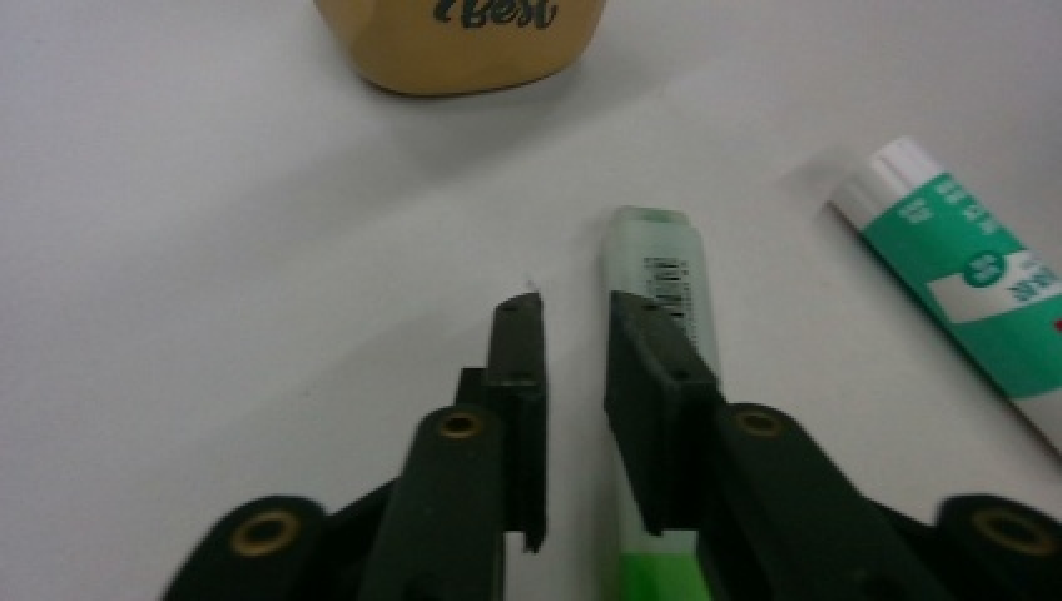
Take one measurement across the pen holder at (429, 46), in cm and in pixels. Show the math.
Physical size ≈ 6.9 cm
Edges: (344, 47), (584, 47)
Size in the image = 584 - 344 = 240 px
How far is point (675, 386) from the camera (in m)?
0.07
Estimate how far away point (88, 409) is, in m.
0.11
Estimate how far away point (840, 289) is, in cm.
15.3
